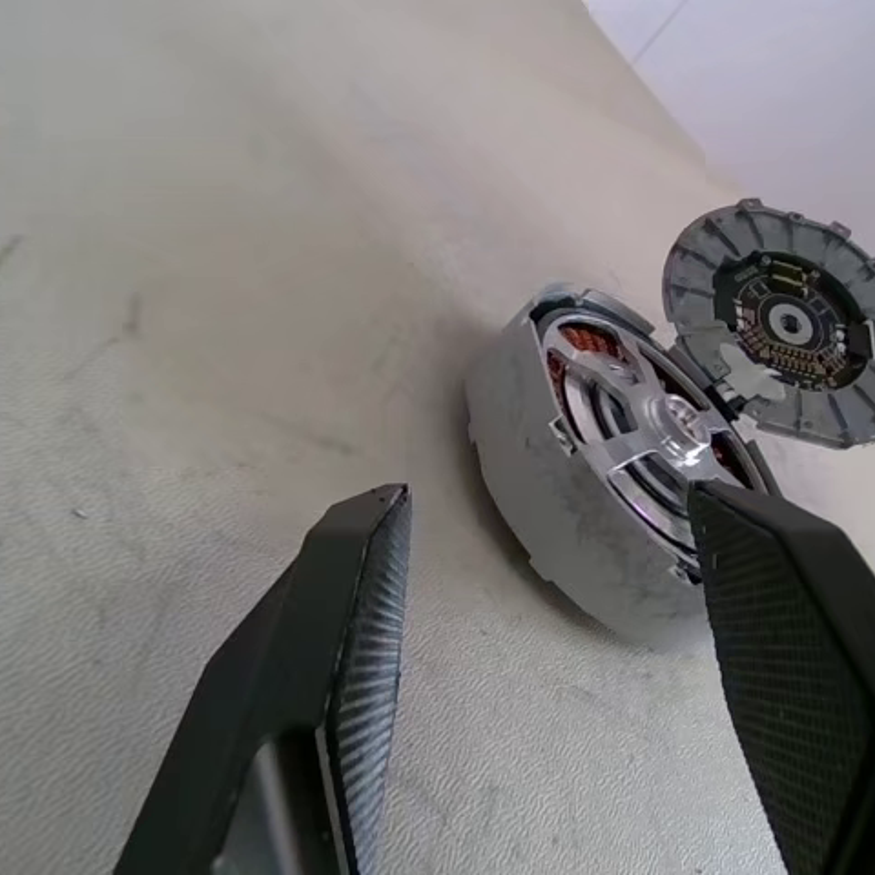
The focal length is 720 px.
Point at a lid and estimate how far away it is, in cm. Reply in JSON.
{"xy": [793, 319], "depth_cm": 20.9}
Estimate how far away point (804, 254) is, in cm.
20.9
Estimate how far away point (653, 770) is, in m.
0.144
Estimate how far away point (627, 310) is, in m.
0.202
